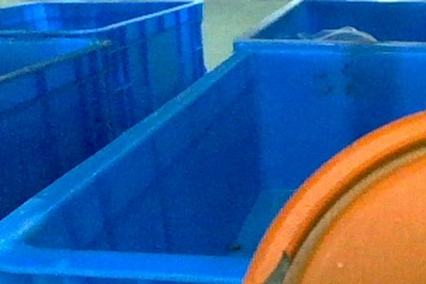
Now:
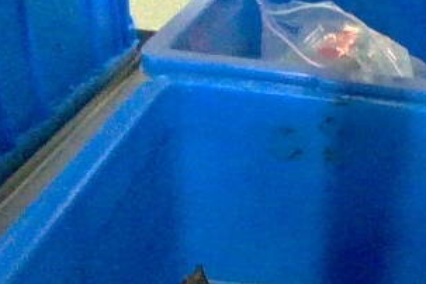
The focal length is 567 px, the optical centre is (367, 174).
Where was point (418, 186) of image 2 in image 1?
[406, 105]
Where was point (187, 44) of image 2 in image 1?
[257, 42]
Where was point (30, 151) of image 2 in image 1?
hidden
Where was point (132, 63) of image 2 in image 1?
hidden
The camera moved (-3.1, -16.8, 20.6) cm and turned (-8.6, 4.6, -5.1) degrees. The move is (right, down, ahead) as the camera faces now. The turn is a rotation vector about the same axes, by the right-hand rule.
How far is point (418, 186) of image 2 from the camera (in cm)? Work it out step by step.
In image 1: (406, 105)
Lens distortion: small
Without the rotation = (406, 105) rotated by (8.6, -4.6, 5.1) degrees = (371, 19)
Disparity in y = 19 - 186 = -167 px
Pixels from centre = 19 - 174 = -155 px
Depth = (focal length · move down - pixels from centre · move ahead) / disparity = (567 · (-16.8) - (-155) · 20.6) / (-167) = (-9525.6 - (-3193)) / (-167) = -6332.6 / (-167) = 37.9 cm
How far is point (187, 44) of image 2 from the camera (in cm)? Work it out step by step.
In image 1: (257, 42)
Lens distortion: small
Without the rotation = (257, 42) rotated by (8.6, -4.6, 5.1) degrees = (219, -67)
Disparity in y = -67 - 44 = -111 px
Pixels from centre = -67 - 174 = -241 px
Depth = (focal length · move down - pixels from centre · move ahead) / disparity = (567 · (-16.8) - (-241) · 20.6) / (-111) = (-9525.6 - (-4964.6)) / (-111) = -4561 / (-111) = 41.1 cm
